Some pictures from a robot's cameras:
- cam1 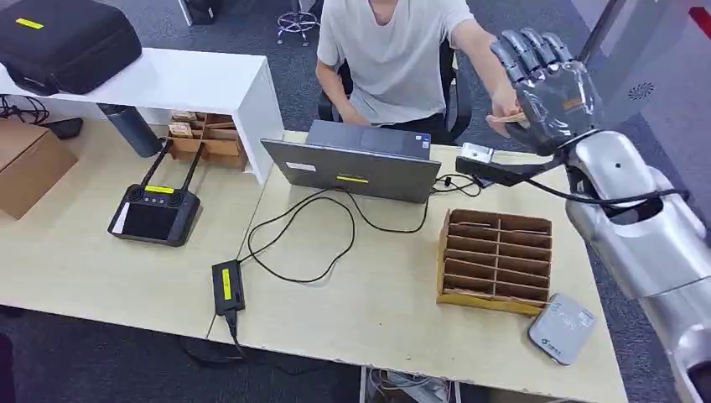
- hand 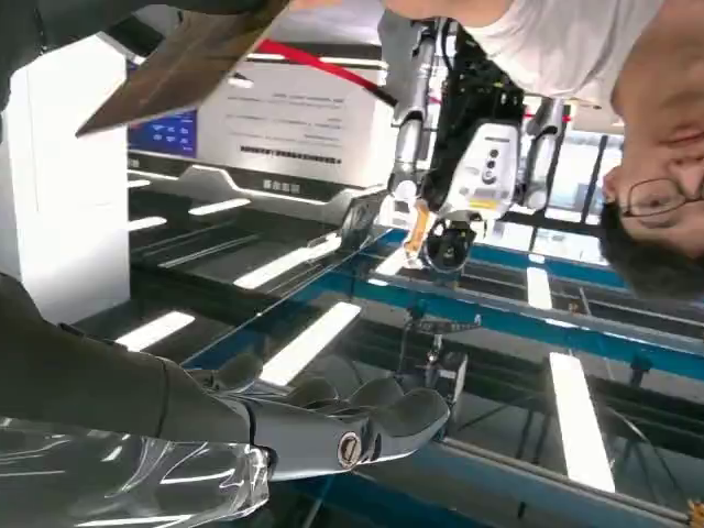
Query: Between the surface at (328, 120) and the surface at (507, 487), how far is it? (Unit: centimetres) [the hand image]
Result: 618
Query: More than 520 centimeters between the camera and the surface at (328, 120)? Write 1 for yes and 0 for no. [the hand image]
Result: 1
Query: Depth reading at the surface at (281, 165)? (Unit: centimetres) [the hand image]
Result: 767
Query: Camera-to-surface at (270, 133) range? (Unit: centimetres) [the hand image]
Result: 757
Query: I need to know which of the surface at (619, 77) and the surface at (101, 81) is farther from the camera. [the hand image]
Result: surface at (101, 81)
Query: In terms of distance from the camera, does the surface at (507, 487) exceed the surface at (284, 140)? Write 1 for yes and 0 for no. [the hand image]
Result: 0
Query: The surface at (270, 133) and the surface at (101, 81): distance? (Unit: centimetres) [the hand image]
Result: 434
